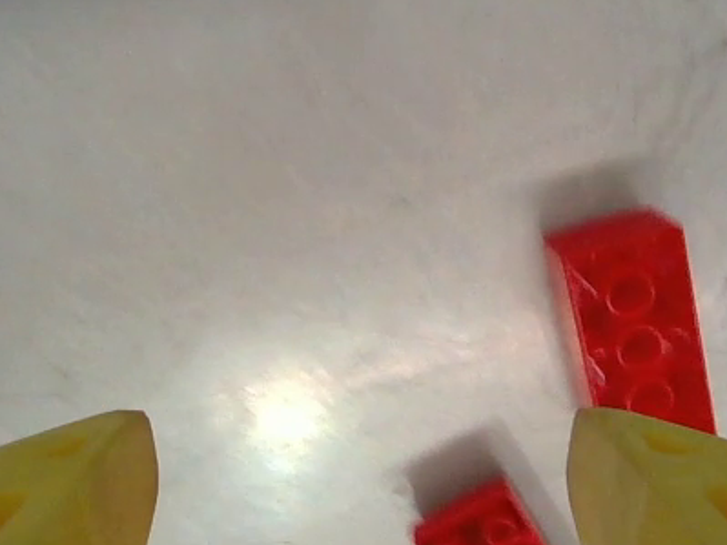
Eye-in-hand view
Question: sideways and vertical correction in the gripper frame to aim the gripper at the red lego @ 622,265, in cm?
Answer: It's 6.9 cm right and 2.9 cm down in the gripper's frame.

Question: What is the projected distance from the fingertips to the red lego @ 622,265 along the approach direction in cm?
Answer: 8.7 cm from the fingertips.

